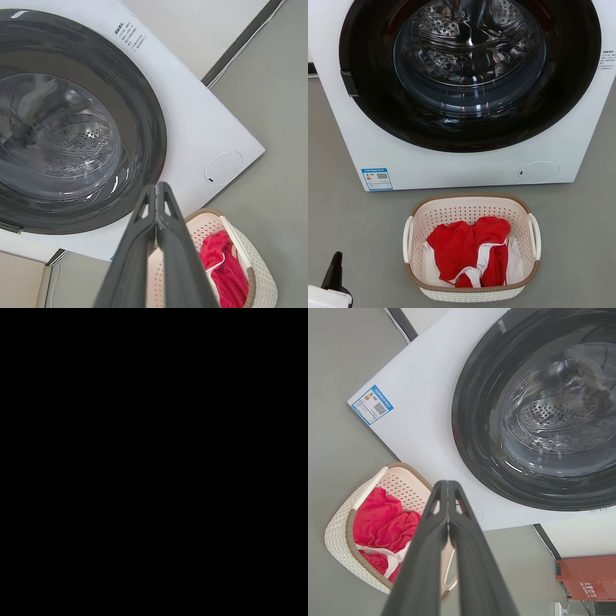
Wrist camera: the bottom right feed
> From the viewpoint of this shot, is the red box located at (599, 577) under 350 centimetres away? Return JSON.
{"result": true}
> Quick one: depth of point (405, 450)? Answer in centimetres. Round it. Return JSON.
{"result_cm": 60}
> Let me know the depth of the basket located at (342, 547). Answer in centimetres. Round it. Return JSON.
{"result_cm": 36}
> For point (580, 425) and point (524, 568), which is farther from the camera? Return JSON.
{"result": "point (524, 568)"}
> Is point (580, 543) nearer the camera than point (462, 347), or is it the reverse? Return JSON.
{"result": "point (462, 347)"}
